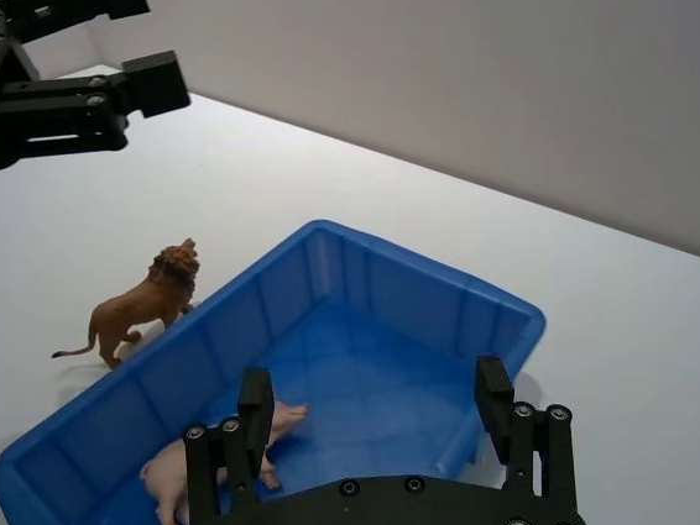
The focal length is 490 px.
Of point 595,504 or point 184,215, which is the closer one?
point 595,504

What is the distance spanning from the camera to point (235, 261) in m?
0.445

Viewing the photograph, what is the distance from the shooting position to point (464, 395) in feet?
1.064

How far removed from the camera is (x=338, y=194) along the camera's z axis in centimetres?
51.9

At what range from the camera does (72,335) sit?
384 millimetres

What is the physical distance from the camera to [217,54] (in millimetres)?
675

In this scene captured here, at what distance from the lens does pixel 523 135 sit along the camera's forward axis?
472mm

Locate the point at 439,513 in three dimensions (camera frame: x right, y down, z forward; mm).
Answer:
(19, 54, 104)

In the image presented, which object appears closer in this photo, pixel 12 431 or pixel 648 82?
pixel 12 431

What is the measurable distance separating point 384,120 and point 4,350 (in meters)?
0.431

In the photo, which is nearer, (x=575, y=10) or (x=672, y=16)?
(x=672, y=16)

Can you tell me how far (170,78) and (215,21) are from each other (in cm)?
54.7

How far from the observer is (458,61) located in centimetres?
47.3

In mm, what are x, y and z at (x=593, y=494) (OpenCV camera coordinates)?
(137, 131, 272)

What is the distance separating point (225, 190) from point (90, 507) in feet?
1.108

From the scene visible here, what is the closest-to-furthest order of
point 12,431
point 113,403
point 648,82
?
point 113,403 < point 12,431 < point 648,82

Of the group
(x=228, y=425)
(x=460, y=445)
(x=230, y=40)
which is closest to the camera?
(x=228, y=425)

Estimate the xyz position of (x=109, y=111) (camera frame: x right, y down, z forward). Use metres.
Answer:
(-0.079, -0.050, 0.159)

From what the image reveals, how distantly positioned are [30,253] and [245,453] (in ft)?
1.399

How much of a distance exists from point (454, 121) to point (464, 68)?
0.187 ft

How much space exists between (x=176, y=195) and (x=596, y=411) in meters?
0.443

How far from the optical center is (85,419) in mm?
253

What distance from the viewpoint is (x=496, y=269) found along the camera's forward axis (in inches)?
16.46
